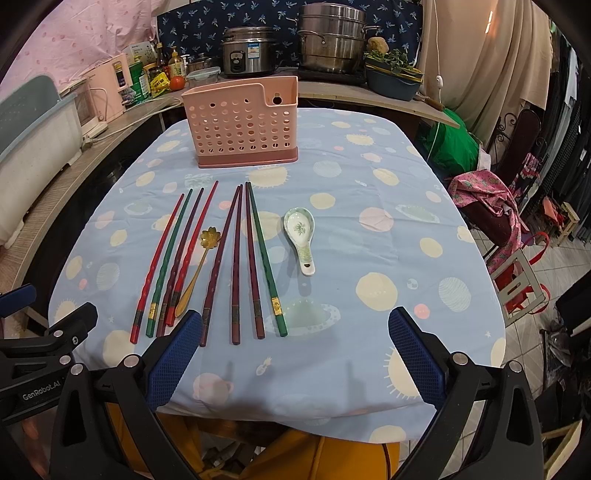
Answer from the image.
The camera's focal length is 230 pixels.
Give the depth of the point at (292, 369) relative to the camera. 18.7 cm
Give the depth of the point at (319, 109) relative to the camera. 57.4 cm
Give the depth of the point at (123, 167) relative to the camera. 56.1 cm
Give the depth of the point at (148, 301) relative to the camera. 22.2 cm
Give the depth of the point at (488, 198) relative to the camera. 75.1 cm
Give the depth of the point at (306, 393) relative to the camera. 17.3 cm
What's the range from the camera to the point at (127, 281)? 23.5 cm
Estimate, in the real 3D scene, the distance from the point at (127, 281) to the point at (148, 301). 5.2 cm
